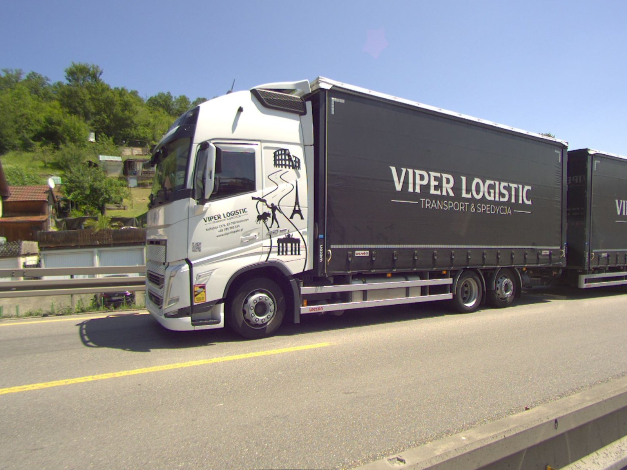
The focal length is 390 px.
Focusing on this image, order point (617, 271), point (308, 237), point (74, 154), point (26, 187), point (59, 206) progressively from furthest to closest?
point (74, 154) > point (59, 206) > point (26, 187) > point (617, 271) > point (308, 237)

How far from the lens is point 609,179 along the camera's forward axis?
1148 cm

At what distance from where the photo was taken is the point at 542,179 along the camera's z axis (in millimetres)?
9949

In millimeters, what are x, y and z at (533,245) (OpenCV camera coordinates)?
(5392, 244, 9741)

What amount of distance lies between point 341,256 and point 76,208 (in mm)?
36605

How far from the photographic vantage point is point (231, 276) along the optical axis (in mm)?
5744

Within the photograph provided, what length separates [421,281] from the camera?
25.2 feet

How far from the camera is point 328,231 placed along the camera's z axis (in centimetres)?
648

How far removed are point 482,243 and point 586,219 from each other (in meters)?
4.76

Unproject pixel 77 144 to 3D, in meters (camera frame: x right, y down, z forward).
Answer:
(-33.86, -12.46, 53.79)

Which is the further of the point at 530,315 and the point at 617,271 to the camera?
the point at 617,271

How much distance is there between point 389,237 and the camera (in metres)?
7.30

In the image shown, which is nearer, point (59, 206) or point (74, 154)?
point (59, 206)

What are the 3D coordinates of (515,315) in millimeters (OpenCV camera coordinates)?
(3979, 1534, 7845)

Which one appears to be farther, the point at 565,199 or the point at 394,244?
the point at 565,199

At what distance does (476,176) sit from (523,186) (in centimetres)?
174

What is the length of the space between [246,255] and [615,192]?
38.7ft

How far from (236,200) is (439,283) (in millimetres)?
4552

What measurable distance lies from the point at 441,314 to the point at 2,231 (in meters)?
33.5

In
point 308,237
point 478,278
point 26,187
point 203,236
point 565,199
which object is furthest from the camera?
point 26,187

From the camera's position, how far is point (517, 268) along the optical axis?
951cm

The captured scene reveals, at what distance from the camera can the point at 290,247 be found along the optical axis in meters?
6.16

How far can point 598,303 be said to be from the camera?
9754 mm
